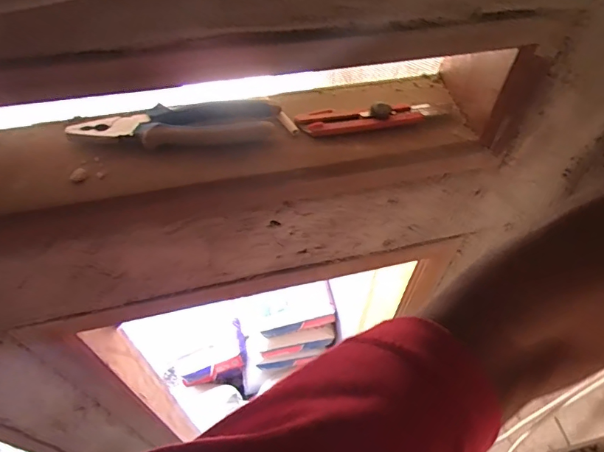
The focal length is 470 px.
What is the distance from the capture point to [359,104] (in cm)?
51.9

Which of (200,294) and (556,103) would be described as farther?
(200,294)

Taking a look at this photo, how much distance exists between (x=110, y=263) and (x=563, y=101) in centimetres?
50.8

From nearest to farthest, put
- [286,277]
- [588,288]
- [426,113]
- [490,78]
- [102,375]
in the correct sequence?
1. [588,288]
2. [490,78]
3. [426,113]
4. [286,277]
5. [102,375]

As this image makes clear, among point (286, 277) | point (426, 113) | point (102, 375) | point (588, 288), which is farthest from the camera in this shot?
point (102, 375)

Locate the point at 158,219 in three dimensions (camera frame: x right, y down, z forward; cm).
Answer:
(-14.0, -0.6, 46.8)

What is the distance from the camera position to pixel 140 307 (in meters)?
0.612

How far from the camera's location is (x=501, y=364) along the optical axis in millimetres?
182

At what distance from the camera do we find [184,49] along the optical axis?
34.4 cm

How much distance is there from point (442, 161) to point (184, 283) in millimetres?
339

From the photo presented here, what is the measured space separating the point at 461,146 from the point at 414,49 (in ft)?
0.504

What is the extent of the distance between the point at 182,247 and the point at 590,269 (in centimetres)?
42.2

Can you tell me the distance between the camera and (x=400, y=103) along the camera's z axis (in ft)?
1.660

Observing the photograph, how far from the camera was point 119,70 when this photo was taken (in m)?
0.361

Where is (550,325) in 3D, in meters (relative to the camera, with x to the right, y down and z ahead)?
(0.101, 0.040, 0.184)

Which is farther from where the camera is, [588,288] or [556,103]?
[556,103]

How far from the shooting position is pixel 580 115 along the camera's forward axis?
19.46 inches

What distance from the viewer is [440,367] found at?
181 mm

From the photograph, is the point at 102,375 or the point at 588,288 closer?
the point at 588,288

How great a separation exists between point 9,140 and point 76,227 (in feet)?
0.500

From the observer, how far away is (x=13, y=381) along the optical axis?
27.91 inches

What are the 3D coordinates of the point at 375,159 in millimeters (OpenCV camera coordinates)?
(79, -72, 499)

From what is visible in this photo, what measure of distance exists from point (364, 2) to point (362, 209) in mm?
251
